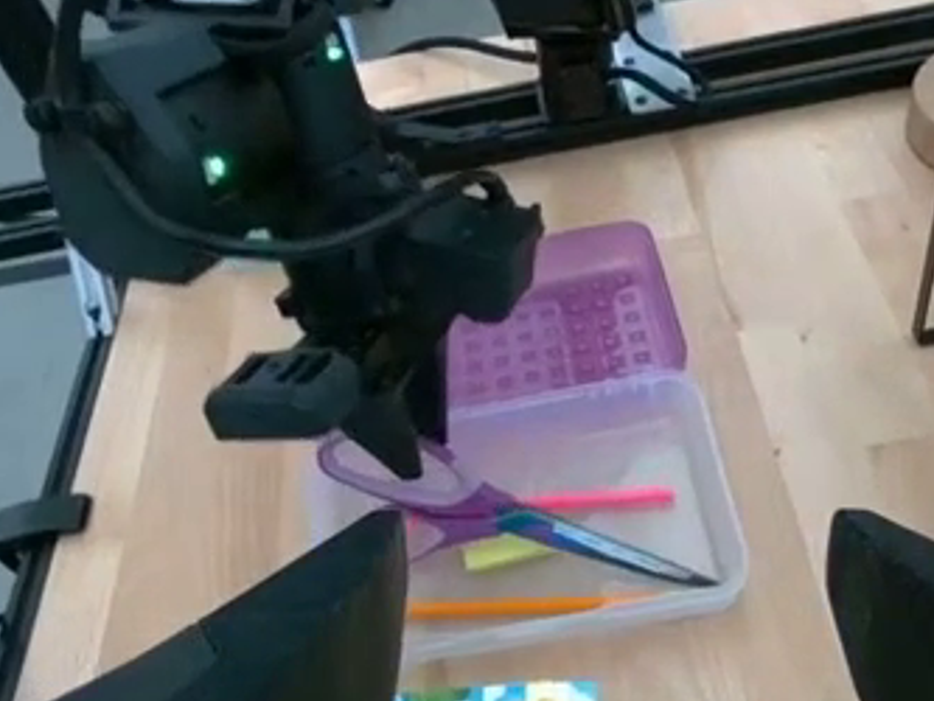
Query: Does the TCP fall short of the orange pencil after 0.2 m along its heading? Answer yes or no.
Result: Yes.
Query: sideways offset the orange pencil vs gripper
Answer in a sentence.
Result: Measured sideways from the fingers, the position of the orange pencil is 0.033 m left.
